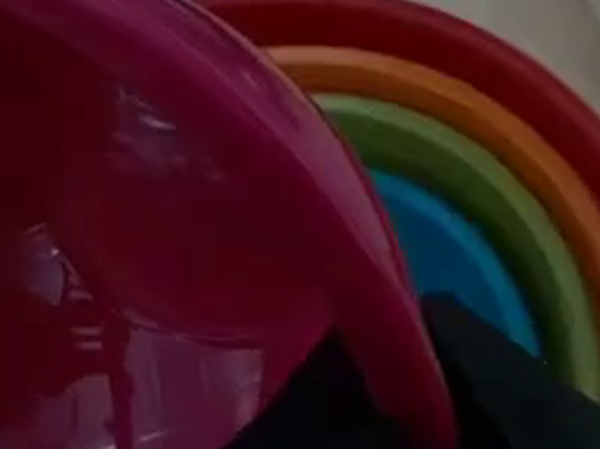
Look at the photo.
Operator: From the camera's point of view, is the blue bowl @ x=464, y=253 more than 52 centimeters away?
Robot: no
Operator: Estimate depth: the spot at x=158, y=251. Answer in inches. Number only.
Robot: 5.3
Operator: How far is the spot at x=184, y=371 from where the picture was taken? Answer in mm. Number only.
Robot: 140
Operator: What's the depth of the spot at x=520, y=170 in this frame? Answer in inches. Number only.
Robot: 8.8
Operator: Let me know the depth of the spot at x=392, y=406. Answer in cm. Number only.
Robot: 7.7
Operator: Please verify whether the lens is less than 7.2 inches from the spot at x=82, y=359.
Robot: yes
